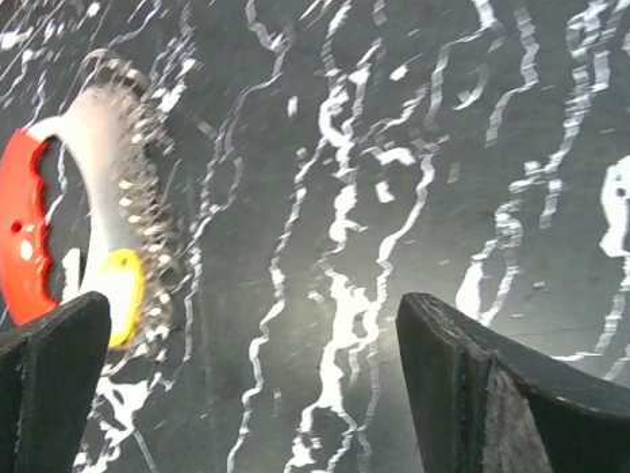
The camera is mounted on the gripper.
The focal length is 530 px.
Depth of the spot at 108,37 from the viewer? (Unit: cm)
30.9 cm
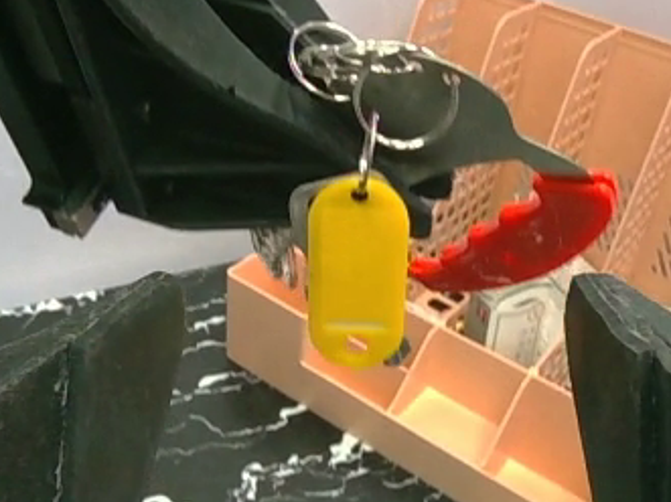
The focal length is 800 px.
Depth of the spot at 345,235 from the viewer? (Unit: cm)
17.6 cm
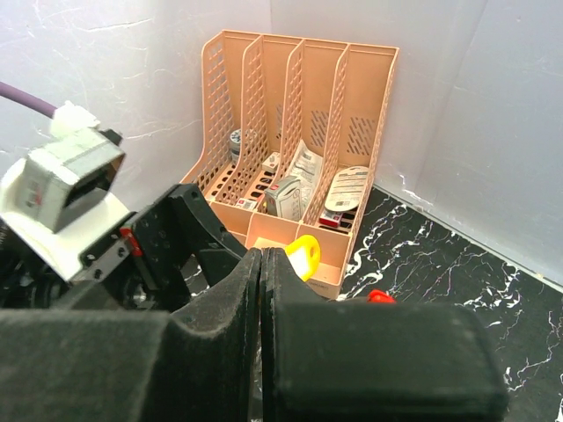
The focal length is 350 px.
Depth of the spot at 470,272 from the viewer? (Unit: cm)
57.3 cm
